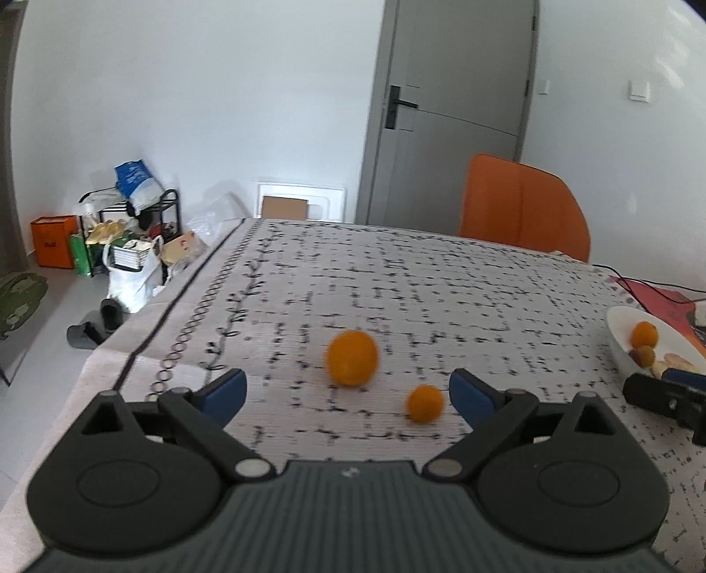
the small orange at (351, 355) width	3.6 centimetres.
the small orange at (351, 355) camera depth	21.3 centimetres.
